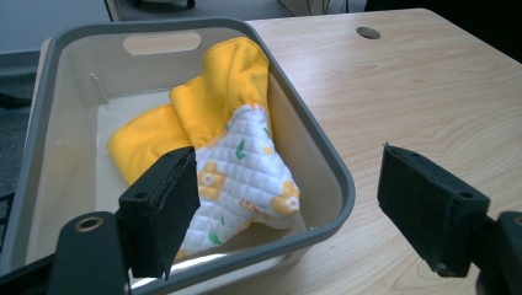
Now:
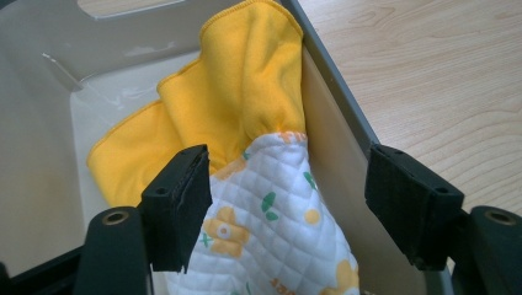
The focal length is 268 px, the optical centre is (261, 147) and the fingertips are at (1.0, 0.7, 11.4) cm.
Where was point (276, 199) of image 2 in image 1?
[245, 144]
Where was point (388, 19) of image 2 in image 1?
[337, 77]
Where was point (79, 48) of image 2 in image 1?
[115, 73]
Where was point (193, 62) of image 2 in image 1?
[196, 78]
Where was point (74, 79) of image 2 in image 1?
[105, 95]
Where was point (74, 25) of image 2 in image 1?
[117, 56]
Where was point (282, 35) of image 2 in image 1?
[255, 59]
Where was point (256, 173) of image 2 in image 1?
[233, 134]
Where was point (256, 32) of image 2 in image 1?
[238, 53]
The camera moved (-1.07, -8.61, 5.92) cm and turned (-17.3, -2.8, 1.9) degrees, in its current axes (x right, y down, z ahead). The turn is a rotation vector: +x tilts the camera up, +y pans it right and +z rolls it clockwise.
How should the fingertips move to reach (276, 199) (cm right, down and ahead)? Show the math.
Same point in image 1: (245, 144)
Lens distortion: small
Corrected for the turn = (245, 144) rotated by (17.3, 2.8, -1.9) degrees = (256, 61)
Disparity in y = 61 - 199 = -138 px
Pixels from centre = 61 - 147 = -86 px
Depth = (focal length * move down - pixels from centre * move ahead) / disparity = (268 * (-8.61) - (-86) * 5.92) / (-138) = (-2307.48 - (-509.12)) / (-138) = -1798.36 / (-138) = 13.0 cm
Right of the camera = (x - centre x) * depth / focal length = (276 - 261) * 13.0 / 268 = 0.7 cm
Down from the camera = (y - centre y) * depth / focal length = (199 - 147) * 13.0 / 268 = 2.5 cm
Offset = (right, down, depth) - fingertips = (0.7, 2.5, 13.0) - (1.0, 0.7, 11.4) = (-0.3, 1.8, 1.6) cm
If I closed now, would that point be between the fingertips? no
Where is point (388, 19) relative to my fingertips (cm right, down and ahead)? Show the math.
Same point in image 1: (337, 77)
Lens distortion: small
Corrected for the turn = (337, 77) rotated by (17.3, 2.8, -1.9) degrees = (359, -26)
Disparity in y = -26 - 19 = -45 px
Pixels from centre = -26 - 147 = -173 px
Depth = (focal length * move down - pixels from centre * move ahead) / disparity = (268 * (-8.61) - (-173) * 5.92) / (-45) = (-2307.48 - (-1024.16)) / (-45) = -1283.32 / (-45) = 28.5 cm
Right of the camera ~ 13.7 cm
Down from the camera ~ -13.9 cm
Offset = (right, down, depth) - fingertips = (13.7, -13.9, 28.5) - (1.0, 0.7, 11.4) = (12.7, -14.6, 17.1) cm
If I closed now, would that point be between the fingertips? no
